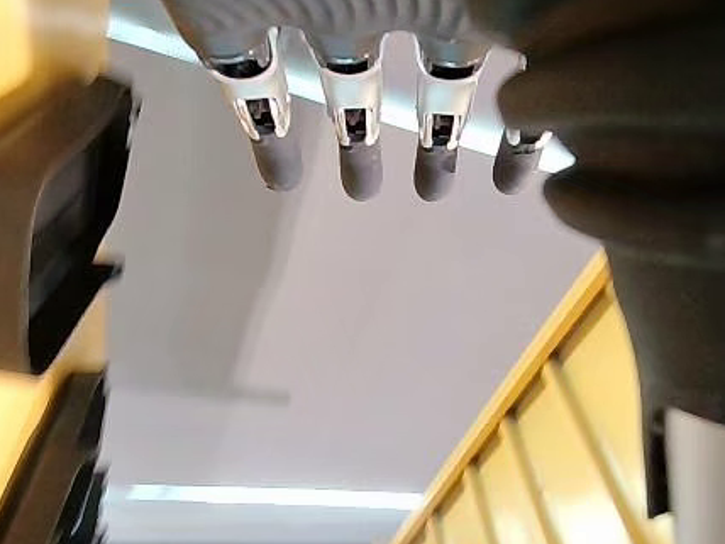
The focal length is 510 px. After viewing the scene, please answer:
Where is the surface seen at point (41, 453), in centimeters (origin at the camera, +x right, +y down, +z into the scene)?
(-27.8, 15.9, 47.0)

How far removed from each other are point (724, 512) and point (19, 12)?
0.362 m

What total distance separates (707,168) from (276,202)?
0.886m

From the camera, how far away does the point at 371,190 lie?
7.02 inches

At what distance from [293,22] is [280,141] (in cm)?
6.9

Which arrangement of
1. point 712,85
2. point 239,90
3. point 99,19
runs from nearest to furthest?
point 712,85
point 239,90
point 99,19

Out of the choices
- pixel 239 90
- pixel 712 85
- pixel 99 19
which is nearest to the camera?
pixel 712 85

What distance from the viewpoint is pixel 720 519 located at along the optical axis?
0.057 meters

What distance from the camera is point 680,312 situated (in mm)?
55

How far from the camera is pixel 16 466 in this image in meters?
0.456

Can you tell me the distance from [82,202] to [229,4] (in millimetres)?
414

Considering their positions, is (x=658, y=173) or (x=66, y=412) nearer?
(x=658, y=173)

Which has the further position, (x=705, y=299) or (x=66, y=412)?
(x=66, y=412)

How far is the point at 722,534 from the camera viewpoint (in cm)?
5.7

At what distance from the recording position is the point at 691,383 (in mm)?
57

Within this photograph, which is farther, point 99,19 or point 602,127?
point 99,19

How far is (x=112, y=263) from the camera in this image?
0.421m

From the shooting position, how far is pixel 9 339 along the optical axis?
26.2 centimetres

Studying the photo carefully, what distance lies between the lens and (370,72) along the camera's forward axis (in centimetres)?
11.7

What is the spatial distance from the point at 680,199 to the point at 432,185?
13.4cm

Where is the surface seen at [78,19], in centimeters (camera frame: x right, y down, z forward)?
(-19.7, -17.6, 37.7)

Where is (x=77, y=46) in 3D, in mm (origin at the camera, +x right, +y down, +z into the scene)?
(-204, -162, 389)
